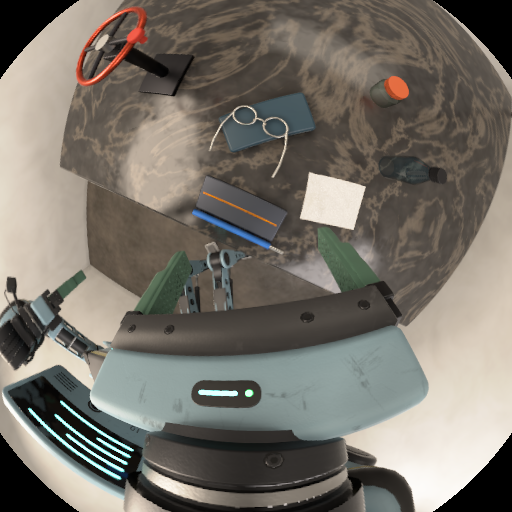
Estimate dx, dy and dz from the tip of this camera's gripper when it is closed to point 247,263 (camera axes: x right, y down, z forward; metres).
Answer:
(-0.059, 0.061, 1.246)

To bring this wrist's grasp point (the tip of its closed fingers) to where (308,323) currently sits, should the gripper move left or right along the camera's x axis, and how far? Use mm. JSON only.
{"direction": "right", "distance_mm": 21}

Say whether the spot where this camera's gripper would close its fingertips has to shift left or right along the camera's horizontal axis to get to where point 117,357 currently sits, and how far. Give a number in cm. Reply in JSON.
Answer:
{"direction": "left", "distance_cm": 4.8}

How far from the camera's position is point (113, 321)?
1.393m

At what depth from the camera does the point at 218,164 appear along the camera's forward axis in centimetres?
41.0

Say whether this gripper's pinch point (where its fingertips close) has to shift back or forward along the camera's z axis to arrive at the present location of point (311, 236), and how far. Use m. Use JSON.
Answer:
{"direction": "forward", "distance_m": 0.317}

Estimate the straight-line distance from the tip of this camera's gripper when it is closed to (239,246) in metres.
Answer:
0.358

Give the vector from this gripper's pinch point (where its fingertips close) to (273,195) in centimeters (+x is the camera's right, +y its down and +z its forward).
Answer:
(4.6, -14.0, 28.0)

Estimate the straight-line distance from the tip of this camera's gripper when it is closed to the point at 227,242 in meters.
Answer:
0.363

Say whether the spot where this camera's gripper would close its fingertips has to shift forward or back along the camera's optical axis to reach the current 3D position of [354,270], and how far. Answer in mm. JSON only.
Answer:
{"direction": "back", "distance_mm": 63}

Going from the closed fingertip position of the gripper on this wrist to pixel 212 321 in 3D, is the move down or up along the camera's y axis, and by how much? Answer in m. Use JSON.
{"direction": "down", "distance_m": 0.029}

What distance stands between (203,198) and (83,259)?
219.9 centimetres

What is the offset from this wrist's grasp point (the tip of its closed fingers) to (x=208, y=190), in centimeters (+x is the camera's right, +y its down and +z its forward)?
(-11.3, -15.6, 27.9)

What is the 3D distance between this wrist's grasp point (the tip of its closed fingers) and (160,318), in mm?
97

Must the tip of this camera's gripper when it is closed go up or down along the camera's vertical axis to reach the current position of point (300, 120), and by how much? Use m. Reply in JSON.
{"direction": "up", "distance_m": 0.282}

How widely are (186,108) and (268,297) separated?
1.411 metres

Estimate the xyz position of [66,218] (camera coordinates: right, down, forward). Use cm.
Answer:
(-179.5, -35.5, 109.9)

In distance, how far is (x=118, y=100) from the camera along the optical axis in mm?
319

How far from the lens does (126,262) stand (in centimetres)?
157.1

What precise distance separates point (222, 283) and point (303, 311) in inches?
31.67
